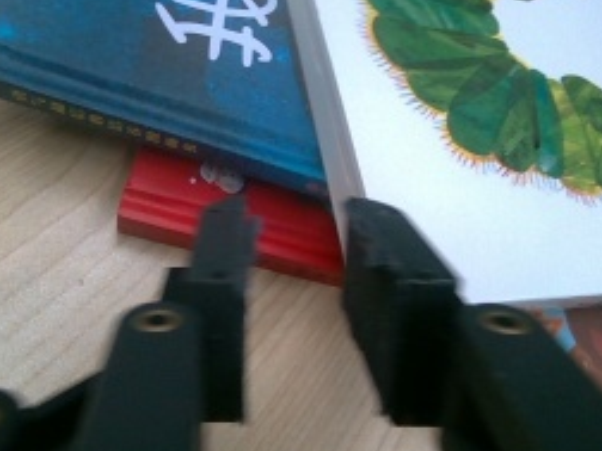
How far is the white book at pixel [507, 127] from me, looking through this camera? 5.8 inches
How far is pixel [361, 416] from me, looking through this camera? 5.7 inches
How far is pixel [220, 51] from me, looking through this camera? 5.6 inches
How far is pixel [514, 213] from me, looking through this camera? 4.7 inches
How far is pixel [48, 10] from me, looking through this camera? 5.1 inches
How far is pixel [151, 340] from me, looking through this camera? 2.7 inches
